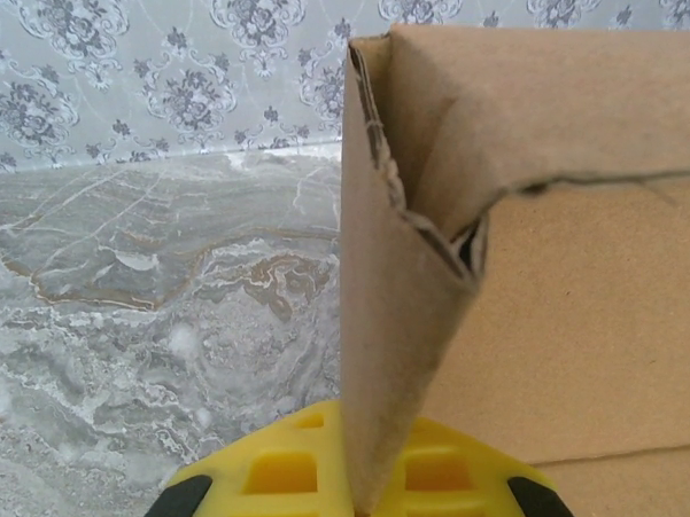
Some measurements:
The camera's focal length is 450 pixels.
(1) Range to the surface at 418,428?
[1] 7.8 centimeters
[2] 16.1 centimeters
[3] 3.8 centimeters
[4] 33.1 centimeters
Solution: 1
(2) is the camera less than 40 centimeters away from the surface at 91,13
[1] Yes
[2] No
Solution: 1
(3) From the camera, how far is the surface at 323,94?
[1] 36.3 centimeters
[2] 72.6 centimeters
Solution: 1
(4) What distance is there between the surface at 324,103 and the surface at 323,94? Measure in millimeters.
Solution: 8 millimeters
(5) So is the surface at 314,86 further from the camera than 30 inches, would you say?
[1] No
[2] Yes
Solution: 1
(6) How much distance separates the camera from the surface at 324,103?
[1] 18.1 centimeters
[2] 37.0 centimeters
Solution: 2
